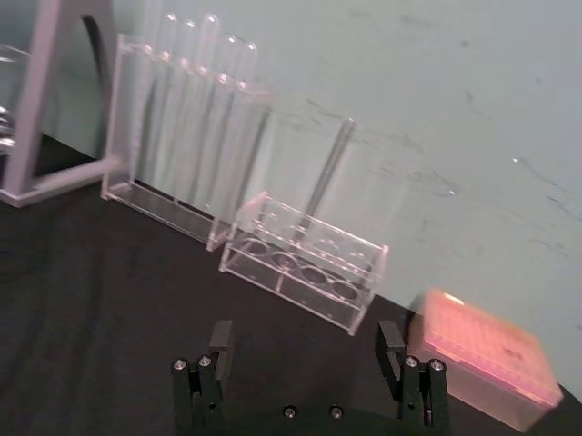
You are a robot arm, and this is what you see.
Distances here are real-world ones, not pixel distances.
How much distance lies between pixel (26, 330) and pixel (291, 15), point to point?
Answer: The estimated distance from pixel (291, 15) to pixel (26, 330) is 14 inches.
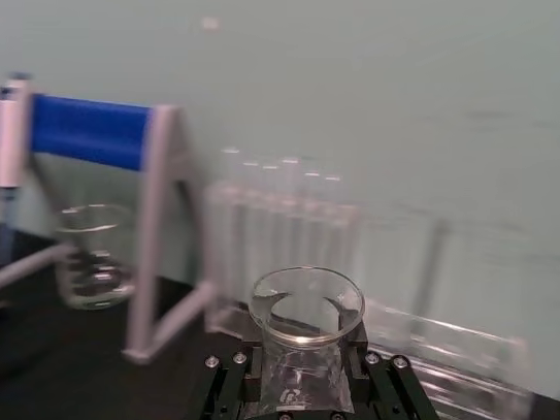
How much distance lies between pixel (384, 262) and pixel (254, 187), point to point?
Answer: The estimated distance from pixel (254, 187) to pixel (384, 262) is 7 inches.
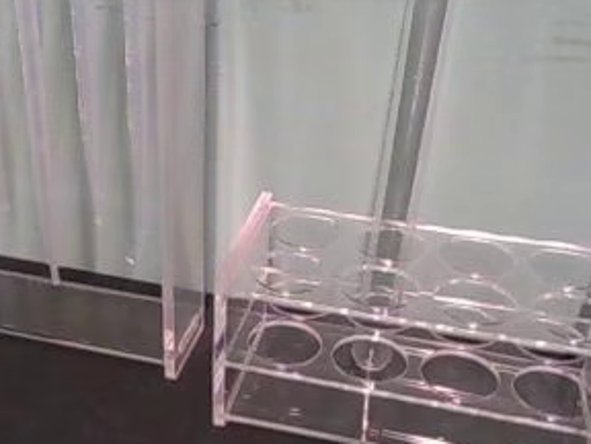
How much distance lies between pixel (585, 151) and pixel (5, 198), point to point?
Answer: The estimated distance from pixel (5, 198) to pixel (585, 151) is 11 inches.
